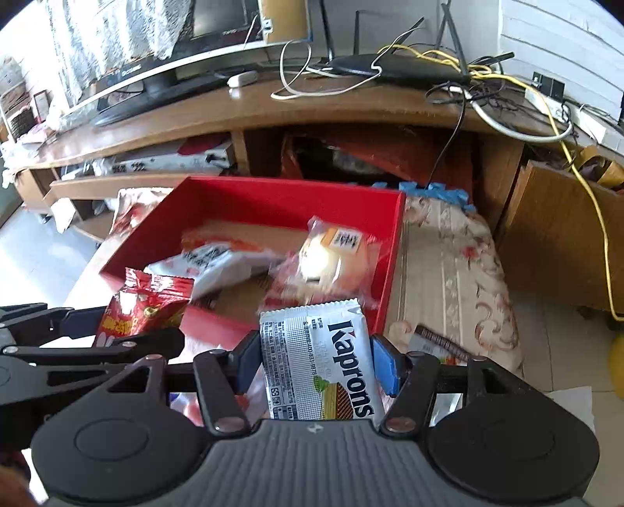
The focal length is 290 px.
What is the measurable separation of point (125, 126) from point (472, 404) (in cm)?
67.0

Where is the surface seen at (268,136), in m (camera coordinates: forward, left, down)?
(0.432, 0.076, -0.218)

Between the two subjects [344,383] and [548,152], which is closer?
[344,383]

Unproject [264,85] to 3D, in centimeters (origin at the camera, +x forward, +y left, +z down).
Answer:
(45.1, 9.3, -34.0)

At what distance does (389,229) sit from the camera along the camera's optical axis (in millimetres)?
322

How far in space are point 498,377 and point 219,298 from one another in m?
0.28

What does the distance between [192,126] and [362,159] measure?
0.26 metres

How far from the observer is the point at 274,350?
5.24 inches

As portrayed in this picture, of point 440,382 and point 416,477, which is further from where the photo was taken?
point 440,382

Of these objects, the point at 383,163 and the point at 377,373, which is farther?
the point at 383,163

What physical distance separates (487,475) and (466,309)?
0.26m

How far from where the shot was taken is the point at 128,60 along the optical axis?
464 millimetres

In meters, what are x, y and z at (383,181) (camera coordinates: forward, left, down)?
(0.443, -0.110, -0.143)

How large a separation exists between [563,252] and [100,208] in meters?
1.15

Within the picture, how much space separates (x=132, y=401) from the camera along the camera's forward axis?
56 mm

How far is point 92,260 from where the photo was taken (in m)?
0.37

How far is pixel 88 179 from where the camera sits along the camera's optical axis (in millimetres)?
495

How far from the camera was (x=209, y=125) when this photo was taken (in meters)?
0.34

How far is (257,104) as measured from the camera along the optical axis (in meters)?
0.36

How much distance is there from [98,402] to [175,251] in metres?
0.33

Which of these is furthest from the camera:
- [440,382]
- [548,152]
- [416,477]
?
[548,152]

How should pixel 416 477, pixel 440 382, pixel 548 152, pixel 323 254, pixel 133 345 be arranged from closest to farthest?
pixel 416 477
pixel 440 382
pixel 133 345
pixel 323 254
pixel 548 152

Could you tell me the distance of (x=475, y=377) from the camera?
2.88 inches
